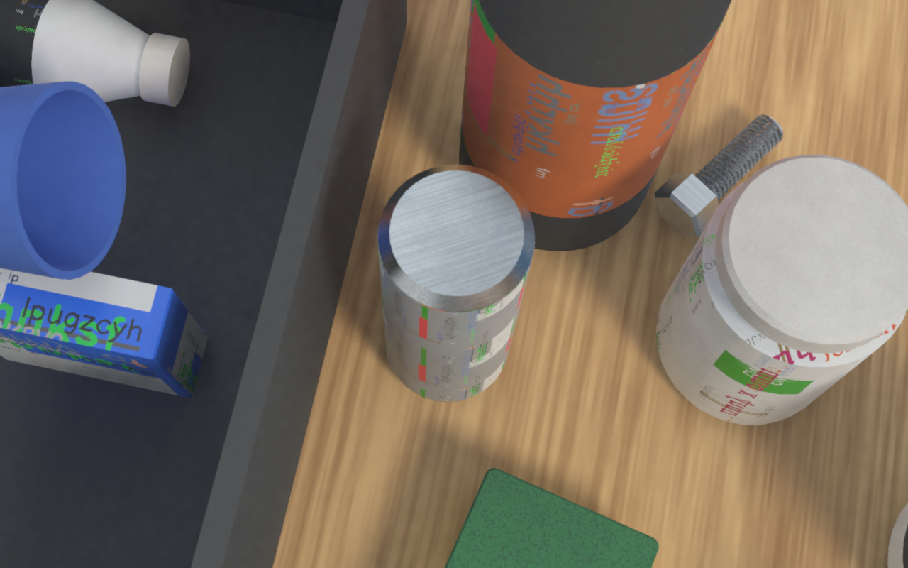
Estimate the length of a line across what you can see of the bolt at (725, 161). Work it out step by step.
Real size: about 6.6 cm
Edge pixels: (668, 223), (768, 116)
Apparent size = sqrt((768 - 668)^2 + (223 - 116)^2) = 146 px
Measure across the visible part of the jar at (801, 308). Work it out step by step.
Real size: about 7.5 cm
Edge pixels: (718, 206), (851, 369)
Apparent size = sqrt((851 - 718)^2 + (369 - 206)^2) = 210 px
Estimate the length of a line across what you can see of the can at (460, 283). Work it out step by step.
Real size: about 5.0 cm
Edge pixels: (381, 283), (526, 283)
Apparent size = 526 - 381 = 145 px
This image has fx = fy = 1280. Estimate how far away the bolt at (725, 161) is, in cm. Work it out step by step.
Depth = focal length * real size / apparent size = 1280 * 6.6 / 146 = 57.9 cm
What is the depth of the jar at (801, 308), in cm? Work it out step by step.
Depth = focal length * real size / apparent size = 1280 * 7.5 / 210 = 45.7 cm
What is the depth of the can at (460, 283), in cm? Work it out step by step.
Depth = focal length * real size / apparent size = 1280 * 5.0 / 145 = 44.1 cm
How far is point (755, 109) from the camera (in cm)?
59.5
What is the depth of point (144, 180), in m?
0.571
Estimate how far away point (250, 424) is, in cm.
41.8
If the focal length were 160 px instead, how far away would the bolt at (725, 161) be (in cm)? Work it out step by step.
Depth = focal length * real size / apparent size = 160 * 6.6 / 146 = 7.2 cm
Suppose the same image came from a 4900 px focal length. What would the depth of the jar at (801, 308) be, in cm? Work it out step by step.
Depth = focal length * real size / apparent size = 4900 * 7.5 / 210 = 175.0 cm
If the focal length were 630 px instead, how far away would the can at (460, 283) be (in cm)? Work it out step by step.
Depth = focal length * real size / apparent size = 630 * 5.0 / 145 = 21.7 cm
